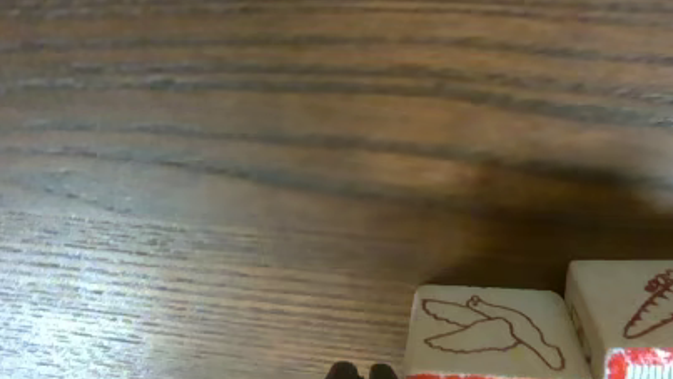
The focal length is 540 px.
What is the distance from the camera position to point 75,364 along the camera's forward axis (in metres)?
0.140

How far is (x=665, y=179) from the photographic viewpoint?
0.322 ft

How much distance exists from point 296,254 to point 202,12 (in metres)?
0.053

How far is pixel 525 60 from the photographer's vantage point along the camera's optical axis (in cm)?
9.8

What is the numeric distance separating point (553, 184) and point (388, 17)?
45mm

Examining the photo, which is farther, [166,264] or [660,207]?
[166,264]

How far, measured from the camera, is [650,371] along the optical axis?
78 mm

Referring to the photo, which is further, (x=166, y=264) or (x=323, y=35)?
(x=166, y=264)

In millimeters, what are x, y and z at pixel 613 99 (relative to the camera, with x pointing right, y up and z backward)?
(51, 16, -96)

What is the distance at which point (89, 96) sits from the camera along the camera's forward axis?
0.118 metres

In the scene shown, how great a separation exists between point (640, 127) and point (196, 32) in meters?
0.087

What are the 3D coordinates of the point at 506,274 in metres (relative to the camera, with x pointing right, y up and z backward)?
(0.035, -0.017, -0.110)

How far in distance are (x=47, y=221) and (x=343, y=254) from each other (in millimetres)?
71

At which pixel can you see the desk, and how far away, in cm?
(80, 227), 12.8 cm

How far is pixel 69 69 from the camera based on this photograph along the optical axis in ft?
0.383

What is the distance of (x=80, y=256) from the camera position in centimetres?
13.0

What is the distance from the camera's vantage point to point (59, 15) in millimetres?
114
